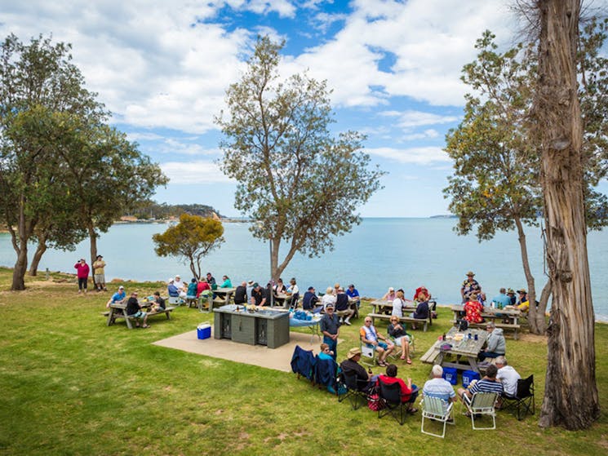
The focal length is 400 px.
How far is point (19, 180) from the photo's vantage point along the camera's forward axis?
1723 centimetres

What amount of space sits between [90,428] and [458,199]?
38.8ft

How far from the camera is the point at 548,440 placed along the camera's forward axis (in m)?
5.75

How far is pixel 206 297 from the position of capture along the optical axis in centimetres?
1507

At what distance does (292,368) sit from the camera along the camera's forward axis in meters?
8.08

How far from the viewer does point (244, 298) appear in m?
13.8

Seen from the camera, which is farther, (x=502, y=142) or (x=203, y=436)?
(x=502, y=142)

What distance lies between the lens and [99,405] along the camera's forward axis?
6652mm

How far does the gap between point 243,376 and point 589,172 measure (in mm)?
11317

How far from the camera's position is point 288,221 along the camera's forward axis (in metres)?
18.8

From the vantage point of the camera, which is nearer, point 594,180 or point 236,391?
point 236,391

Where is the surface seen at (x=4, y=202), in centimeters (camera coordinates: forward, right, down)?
(1978, -1481, -125)

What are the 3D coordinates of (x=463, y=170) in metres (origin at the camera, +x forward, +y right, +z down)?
(12.91, 5.14, -1.87)

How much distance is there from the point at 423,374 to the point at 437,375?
232 cm

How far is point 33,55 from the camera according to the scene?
18.1 metres

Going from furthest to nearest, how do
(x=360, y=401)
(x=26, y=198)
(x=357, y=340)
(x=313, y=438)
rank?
(x=26, y=198)
(x=357, y=340)
(x=360, y=401)
(x=313, y=438)

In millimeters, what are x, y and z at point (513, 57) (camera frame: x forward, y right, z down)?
(9922, 5202, -4230)

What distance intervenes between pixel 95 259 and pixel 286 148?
10.5 m

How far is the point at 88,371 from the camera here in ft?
27.0

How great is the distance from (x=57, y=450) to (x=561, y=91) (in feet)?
29.4

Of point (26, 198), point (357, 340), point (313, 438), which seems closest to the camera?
point (313, 438)

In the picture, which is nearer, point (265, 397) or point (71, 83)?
point (265, 397)

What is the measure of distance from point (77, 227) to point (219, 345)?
1749cm
